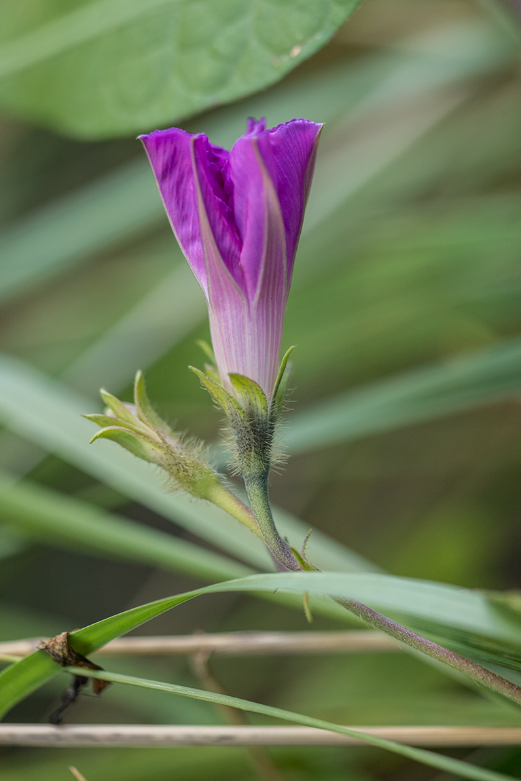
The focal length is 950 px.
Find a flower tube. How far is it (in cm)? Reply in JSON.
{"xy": [238, 231], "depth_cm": 15.6}
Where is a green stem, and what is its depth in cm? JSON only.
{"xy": [267, 521], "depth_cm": 15.0}
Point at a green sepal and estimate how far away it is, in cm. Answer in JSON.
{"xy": [131, 442], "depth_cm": 15.9}
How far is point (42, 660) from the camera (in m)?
0.17
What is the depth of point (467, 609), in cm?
13.8
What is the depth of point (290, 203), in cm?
15.4
